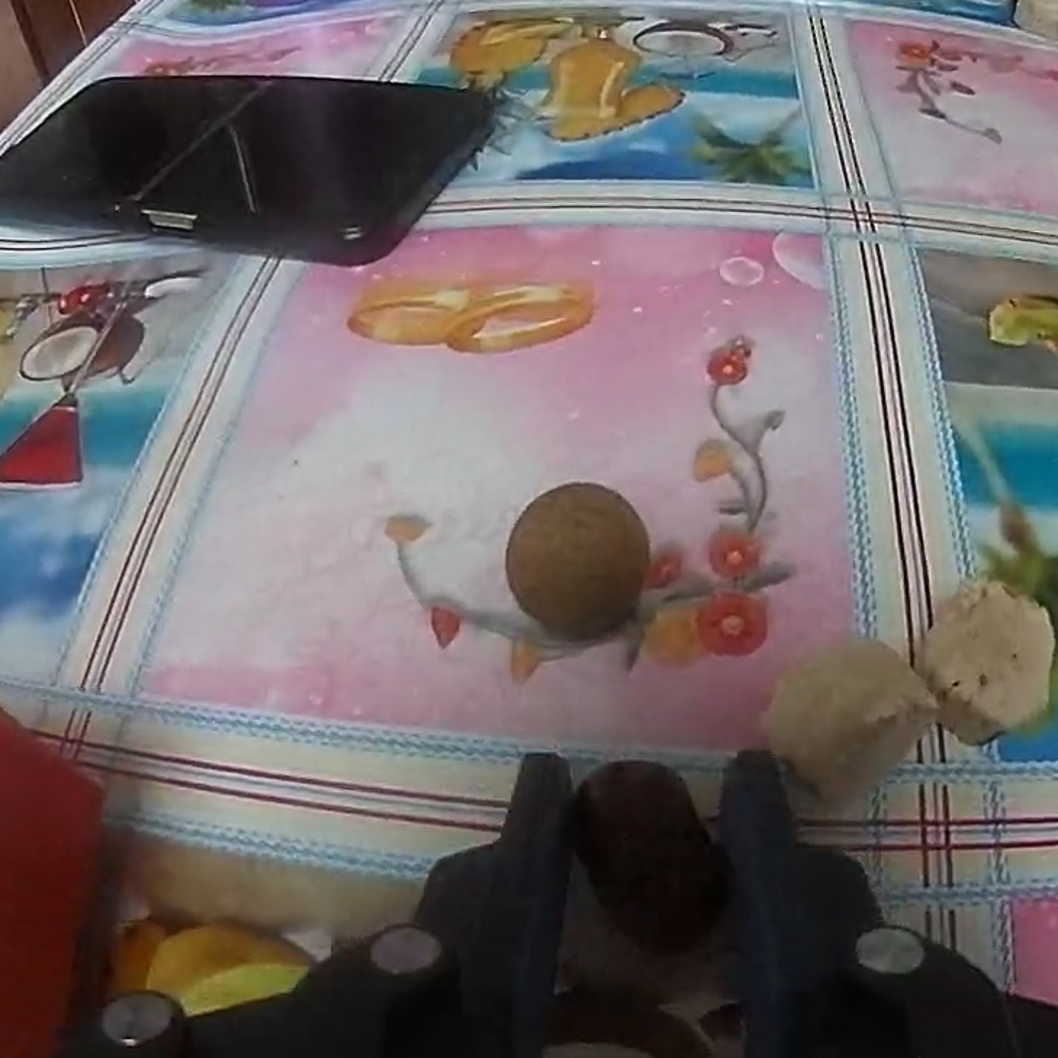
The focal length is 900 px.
the brown round fruit at pixel (579, 542) aperture needed (centimeters): 2
depth of the black phone (centimeters): 21
direct distance the brown round fruit at pixel (579, 542)–the black phone at pixel (280, 163) (centimeters): 15
